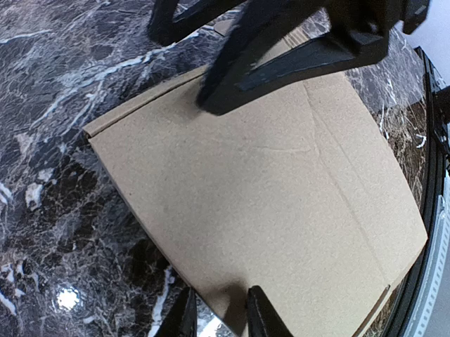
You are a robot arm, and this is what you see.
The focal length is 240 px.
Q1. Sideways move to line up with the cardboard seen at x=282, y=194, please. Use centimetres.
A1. right: 2.6 centimeters

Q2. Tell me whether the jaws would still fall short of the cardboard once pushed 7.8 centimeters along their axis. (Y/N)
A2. N

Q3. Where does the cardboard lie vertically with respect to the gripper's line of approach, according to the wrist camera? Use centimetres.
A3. up: 3.3 centimeters

